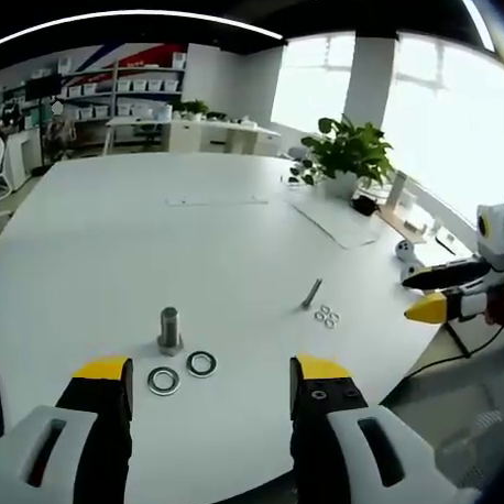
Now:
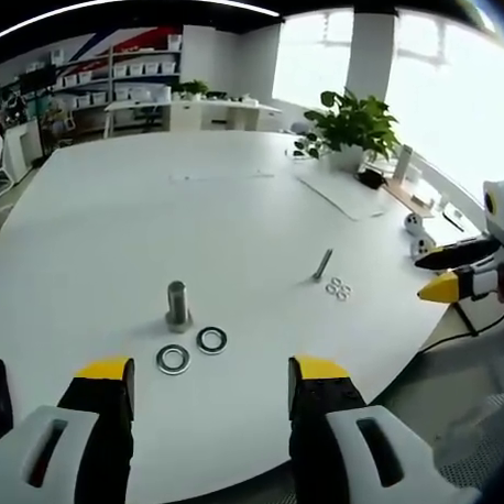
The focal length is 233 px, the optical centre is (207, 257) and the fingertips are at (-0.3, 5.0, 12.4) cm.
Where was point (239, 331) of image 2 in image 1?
[229, 355]
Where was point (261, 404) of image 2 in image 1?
[254, 421]
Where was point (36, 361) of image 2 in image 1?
[29, 371]
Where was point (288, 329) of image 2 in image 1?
[277, 354]
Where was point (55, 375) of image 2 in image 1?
[47, 386]
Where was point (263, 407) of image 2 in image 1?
[256, 424]
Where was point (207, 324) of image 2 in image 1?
[197, 348]
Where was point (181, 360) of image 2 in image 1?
[171, 382]
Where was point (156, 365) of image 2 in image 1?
[147, 385]
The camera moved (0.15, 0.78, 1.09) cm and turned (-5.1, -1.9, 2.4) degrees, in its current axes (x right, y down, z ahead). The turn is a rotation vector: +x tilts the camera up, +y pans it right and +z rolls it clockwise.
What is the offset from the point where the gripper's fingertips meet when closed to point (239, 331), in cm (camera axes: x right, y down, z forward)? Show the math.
In image 1: (229, 355)
Lens distortion: small
With the camera's turn undone = (229, 355) rotated by (5.1, 1.9, -2.4) degrees = (240, 331)
Parallax in x = 240 - 239 = 1 px, too small to triangulate
Depth ≈ 26.8 cm
Right of the camera ≈ 3.8 cm
Down from the camera ≈ 8.9 cm
Offset = (right, down, depth) - fingertips = (3.8, 8.9, 26.8) - (-0.3, 5.0, 12.4) = (4.1, 3.9, 14.4) cm
Between the fingers? no
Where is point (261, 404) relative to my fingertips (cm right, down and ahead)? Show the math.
In image 1: (254, 421)
Lens distortion: too large to triangulate
Depth ≈ 20.2 cm
Right of the camera ≈ 5.6 cm
Down from the camera ≈ 15.2 cm
Offset = (right, down, depth) - fingertips = (5.6, 15.2, 20.2) - (-0.3, 5.0, 12.4) = (5.9, 10.2, 7.8) cm
Between the fingers? no
